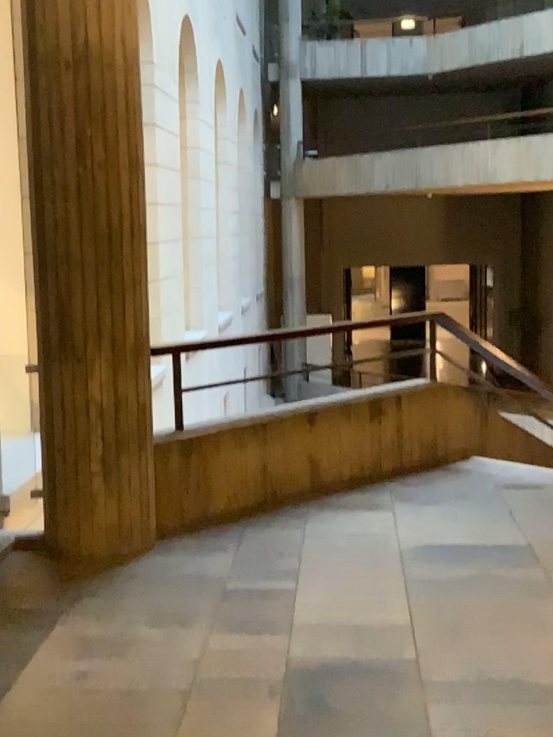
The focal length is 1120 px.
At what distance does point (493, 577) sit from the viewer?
472cm

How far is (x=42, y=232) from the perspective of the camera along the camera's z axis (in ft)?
16.2

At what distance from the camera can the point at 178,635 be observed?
4142 millimetres

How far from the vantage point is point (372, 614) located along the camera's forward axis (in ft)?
14.2

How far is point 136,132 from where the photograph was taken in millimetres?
4939

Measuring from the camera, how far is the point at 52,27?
487 cm

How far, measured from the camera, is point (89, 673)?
12.5ft
